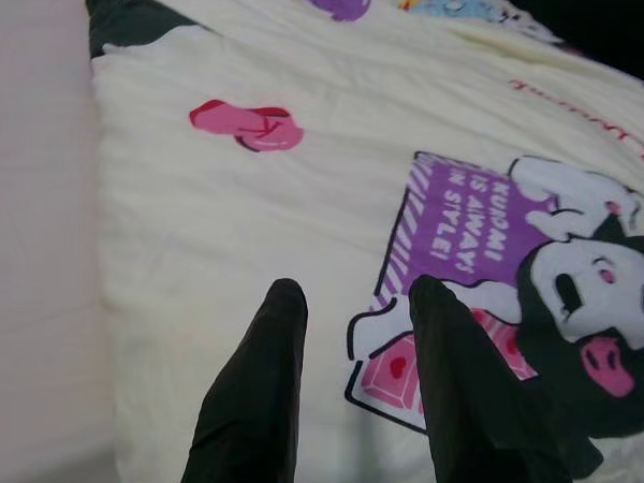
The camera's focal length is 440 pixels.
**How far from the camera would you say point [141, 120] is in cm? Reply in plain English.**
Roughly 26.3 cm.

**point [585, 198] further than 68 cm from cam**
nope

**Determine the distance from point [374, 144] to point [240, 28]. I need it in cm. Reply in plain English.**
Roughly 19.1 cm.

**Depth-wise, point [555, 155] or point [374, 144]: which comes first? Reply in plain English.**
That's point [374, 144].

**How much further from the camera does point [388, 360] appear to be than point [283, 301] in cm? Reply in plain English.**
Looks like 9.6 cm.

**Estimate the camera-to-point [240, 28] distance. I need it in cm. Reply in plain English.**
37.6 cm or so.

